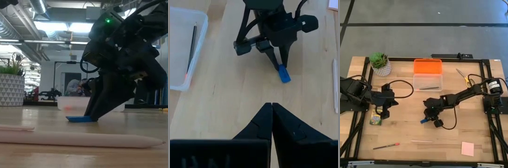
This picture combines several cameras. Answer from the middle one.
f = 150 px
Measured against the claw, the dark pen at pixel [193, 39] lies left.
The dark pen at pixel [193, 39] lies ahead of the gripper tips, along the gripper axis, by 31.5 centimeters.
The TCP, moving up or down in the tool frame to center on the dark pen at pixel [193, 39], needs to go 3.3 centimeters up.
